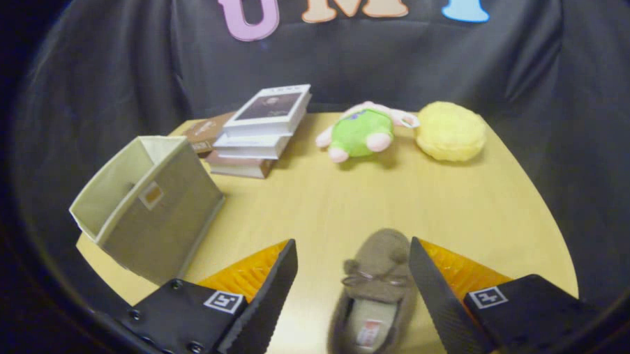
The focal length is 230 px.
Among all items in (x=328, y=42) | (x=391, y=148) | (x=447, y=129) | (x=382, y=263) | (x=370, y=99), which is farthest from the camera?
(x=370, y=99)

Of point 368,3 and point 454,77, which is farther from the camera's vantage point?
point 454,77

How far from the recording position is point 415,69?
647 millimetres

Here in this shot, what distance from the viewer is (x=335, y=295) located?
282 mm

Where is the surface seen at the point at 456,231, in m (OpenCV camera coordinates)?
(0.220, 0.106, 0.306)

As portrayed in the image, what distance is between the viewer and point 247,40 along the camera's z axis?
755 mm

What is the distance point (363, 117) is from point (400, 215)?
0.23m

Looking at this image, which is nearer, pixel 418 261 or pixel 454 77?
pixel 418 261

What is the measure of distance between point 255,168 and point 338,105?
52.5 cm

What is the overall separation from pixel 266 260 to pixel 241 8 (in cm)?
102.2

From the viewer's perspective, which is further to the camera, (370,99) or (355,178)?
(370,99)

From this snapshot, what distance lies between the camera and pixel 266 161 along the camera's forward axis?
51.3 cm

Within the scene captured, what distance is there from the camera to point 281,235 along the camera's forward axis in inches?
15.13

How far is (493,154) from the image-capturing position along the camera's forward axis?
0.41 m

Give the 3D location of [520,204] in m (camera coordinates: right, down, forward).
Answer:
(0.368, 0.072, 0.291)

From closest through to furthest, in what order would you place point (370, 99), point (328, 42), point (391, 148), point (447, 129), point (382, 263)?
point (382, 263) < point (447, 129) < point (391, 148) < point (328, 42) < point (370, 99)

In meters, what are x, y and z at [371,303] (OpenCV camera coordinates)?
(0.051, 0.155, 0.202)

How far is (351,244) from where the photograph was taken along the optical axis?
34.1cm

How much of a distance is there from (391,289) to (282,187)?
333 mm

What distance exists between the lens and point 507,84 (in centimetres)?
52.4

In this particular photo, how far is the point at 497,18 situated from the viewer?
0.38 m

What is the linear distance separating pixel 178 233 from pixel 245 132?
294 millimetres

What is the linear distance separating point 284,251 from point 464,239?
11.73 inches
